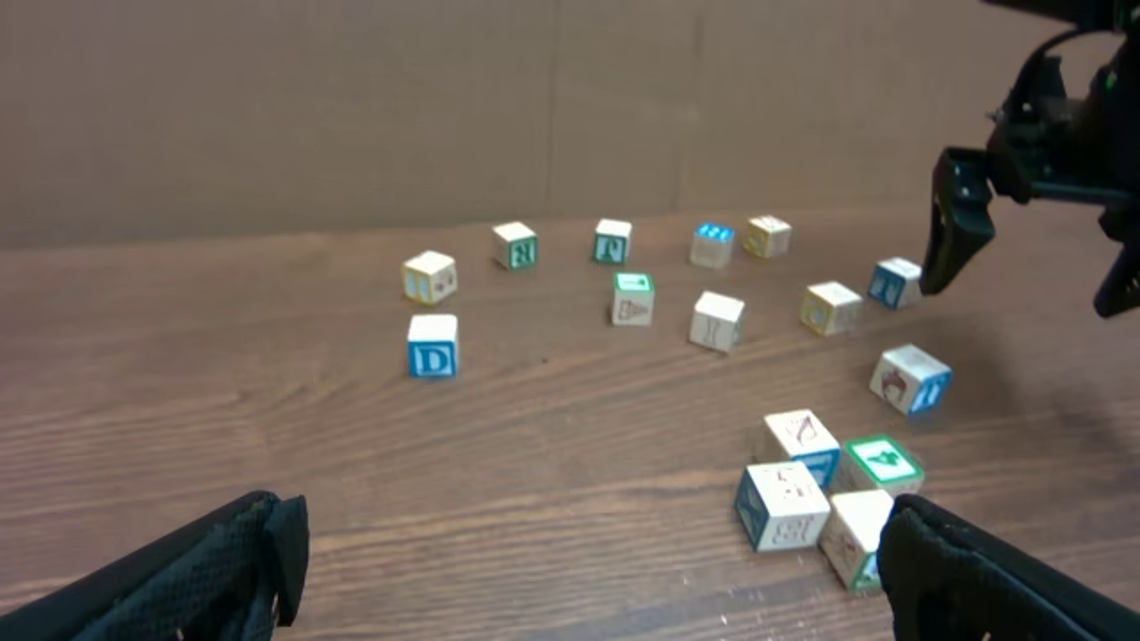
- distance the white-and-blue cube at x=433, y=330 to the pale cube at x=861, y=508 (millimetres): 263
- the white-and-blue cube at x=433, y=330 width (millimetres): 31
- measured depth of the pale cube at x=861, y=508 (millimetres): 268
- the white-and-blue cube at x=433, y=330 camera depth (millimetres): 378
